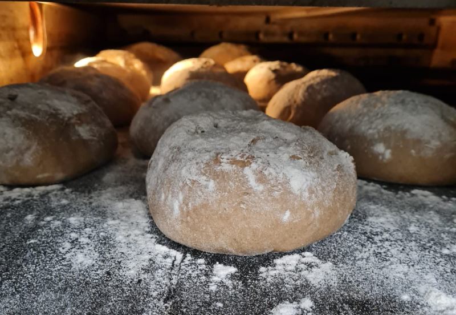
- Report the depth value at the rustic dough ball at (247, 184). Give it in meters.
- Roughly 0.605m.
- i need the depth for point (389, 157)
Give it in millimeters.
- It's about 746mm away.
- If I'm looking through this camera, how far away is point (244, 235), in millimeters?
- Roughly 601mm from the viewpoint.
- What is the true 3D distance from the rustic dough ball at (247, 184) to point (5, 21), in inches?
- Roughly 18.9in.
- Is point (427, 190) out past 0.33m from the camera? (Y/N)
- Y
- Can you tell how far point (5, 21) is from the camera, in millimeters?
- The depth is 872mm.
